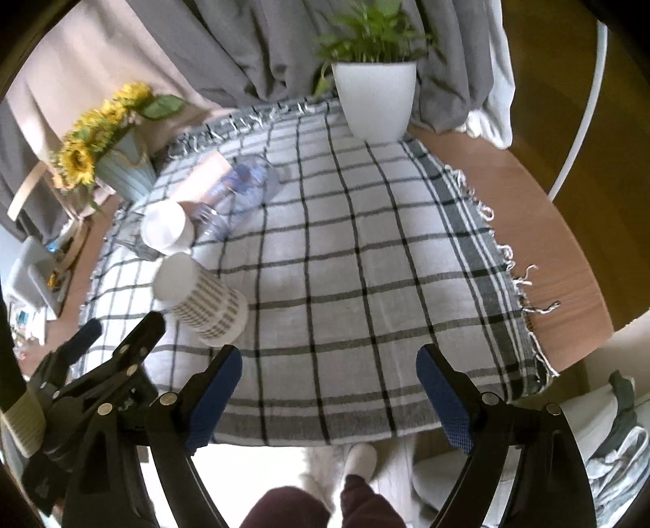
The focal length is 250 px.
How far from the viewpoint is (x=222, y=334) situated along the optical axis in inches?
9.17

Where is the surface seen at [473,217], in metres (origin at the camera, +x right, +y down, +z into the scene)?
(0.186, -0.079, 0.276)

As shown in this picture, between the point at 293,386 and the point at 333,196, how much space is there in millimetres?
243

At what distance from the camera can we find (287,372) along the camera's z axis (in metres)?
0.224

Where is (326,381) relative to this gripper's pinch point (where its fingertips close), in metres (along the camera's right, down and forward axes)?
(-0.004, 0.057, 0.085)

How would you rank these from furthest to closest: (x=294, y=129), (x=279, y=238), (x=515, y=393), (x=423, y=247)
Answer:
(x=294, y=129) → (x=279, y=238) → (x=423, y=247) → (x=515, y=393)

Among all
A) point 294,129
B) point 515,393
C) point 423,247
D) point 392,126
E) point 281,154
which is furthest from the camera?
point 294,129

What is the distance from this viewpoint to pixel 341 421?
0.195 metres

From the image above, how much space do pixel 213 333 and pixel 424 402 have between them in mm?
209

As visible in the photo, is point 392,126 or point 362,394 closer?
point 362,394

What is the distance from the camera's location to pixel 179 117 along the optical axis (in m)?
0.431

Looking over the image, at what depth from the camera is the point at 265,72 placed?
0.385 m

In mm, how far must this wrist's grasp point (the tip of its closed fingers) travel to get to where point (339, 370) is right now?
101

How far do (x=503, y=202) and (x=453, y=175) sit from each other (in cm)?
8.7

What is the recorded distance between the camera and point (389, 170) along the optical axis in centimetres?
34.2

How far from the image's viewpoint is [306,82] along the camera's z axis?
1.324 ft

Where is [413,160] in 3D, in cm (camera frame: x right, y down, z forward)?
(13.3, -18.7, 34.7)

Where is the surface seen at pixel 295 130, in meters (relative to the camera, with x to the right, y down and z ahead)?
(-0.067, -0.304, 0.448)

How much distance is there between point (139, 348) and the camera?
0.111 metres

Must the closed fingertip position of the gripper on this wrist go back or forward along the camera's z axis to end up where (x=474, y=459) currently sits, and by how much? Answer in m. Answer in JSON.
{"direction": "back", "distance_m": 0.084}

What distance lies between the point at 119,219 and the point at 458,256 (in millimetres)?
672

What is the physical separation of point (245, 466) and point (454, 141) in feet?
3.823

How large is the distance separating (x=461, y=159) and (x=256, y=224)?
1.156 ft

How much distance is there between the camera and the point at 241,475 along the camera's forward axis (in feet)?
2.264

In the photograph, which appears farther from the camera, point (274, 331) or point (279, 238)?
point (279, 238)

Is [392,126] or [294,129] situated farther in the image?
[294,129]

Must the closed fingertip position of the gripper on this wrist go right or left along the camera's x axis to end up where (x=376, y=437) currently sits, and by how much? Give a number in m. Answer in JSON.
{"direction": "right", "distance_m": 0.040}
